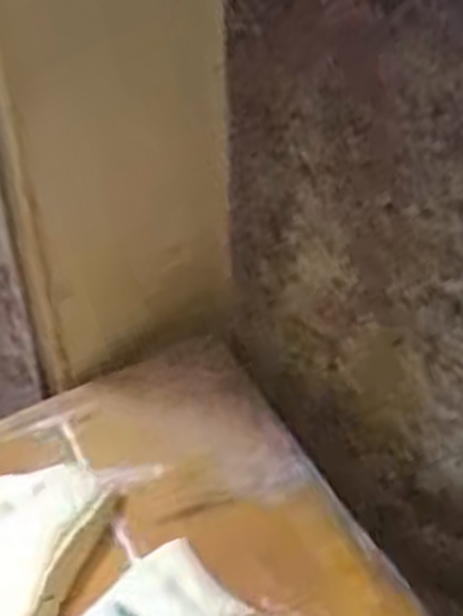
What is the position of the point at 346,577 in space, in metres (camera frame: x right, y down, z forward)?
(0.076, 0.177, 0.683)

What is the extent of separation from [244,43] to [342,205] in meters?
0.11

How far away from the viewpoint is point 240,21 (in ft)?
2.03

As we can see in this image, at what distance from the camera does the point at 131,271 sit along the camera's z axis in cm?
77.6

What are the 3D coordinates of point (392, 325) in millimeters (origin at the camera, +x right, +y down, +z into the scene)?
(100, 12, 669)

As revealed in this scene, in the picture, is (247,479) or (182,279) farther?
(182,279)

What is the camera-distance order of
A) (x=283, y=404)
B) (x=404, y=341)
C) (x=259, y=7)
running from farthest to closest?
(x=283, y=404) > (x=404, y=341) > (x=259, y=7)

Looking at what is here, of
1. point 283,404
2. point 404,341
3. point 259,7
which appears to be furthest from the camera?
point 283,404

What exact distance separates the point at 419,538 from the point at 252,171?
0.32 metres

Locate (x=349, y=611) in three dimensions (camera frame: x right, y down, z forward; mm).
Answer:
(77, 196, 669)

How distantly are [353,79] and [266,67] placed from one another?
0.234 feet

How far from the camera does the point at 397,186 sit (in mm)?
590

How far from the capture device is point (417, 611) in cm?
66.8

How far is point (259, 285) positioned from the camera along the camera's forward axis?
73.3cm

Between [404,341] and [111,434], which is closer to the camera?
[404,341]

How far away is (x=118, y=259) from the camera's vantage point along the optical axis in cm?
77.0

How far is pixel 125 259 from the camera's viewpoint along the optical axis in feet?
2.53

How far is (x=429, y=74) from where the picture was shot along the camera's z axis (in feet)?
1.75

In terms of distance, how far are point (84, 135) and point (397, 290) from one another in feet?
0.80

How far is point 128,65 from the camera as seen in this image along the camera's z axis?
0.72 meters

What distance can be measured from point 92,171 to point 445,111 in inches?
11.54

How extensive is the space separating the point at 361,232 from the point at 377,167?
52mm

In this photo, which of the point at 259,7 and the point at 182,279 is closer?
the point at 259,7
